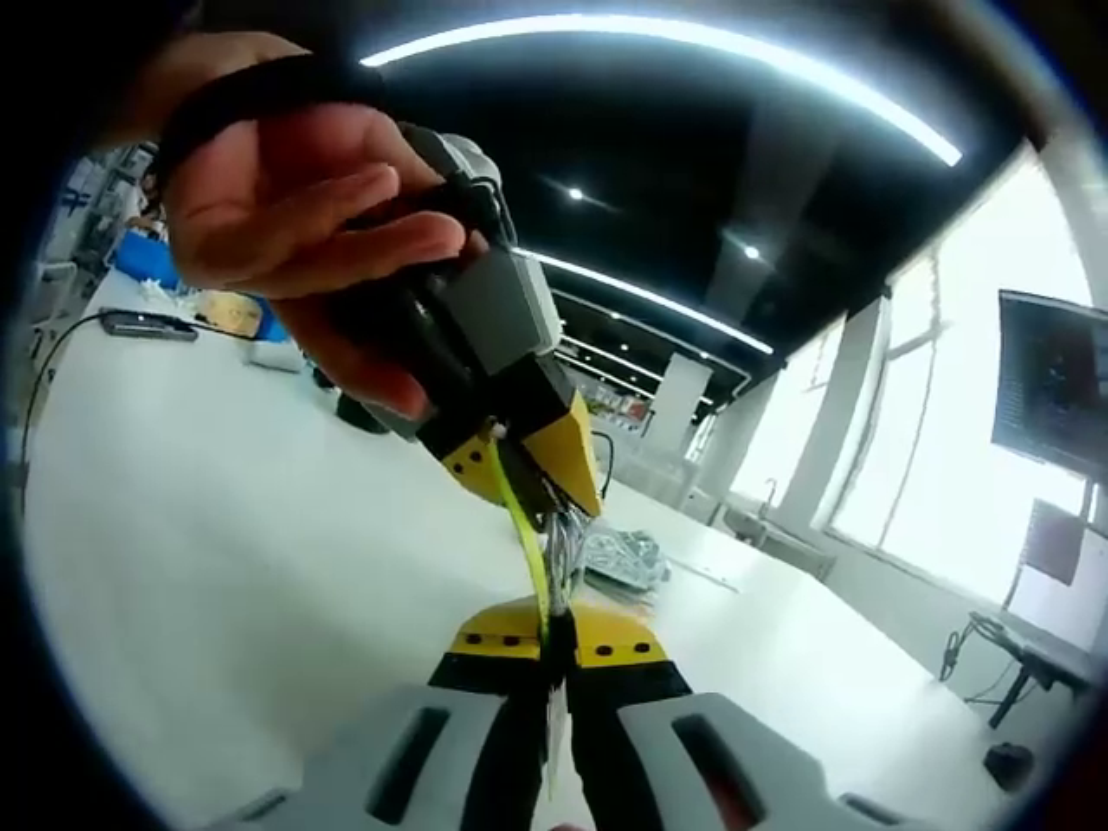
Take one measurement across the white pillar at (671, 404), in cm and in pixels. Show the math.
Actual span ≈ 63.1 cm
Edges: (654, 397), (693, 413)
Apparent span = sqrt((693 - 654)^2 + (413 - 397)^2) = 42 px
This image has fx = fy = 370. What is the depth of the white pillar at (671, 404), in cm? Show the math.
Depth = focal length * actual span / apparent span = 370 * 63.1 / 42 = 555.9 cm
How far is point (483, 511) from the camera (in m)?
0.35
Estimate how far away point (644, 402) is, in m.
5.36
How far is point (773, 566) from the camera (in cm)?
71.8
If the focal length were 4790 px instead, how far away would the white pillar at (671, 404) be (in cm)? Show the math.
Depth = focal length * actual span / apparent span = 4790 * 63.1 / 42 = 7196.4 cm
